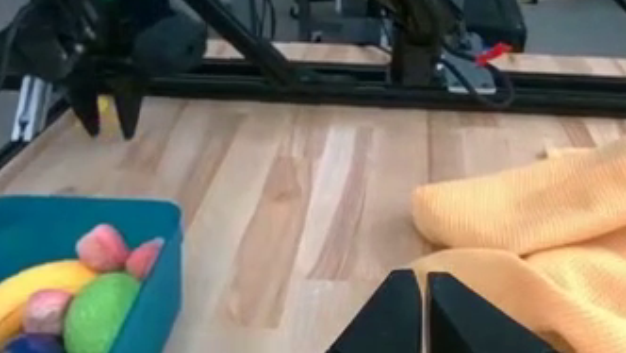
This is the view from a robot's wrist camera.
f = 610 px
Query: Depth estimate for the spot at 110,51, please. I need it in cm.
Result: 53 cm
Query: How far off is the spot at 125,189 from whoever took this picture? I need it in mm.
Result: 530 mm
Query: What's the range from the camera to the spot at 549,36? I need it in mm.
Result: 3255 mm
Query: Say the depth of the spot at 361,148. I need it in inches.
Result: 23 in
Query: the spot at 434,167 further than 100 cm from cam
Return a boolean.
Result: false
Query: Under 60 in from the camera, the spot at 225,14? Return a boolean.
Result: true
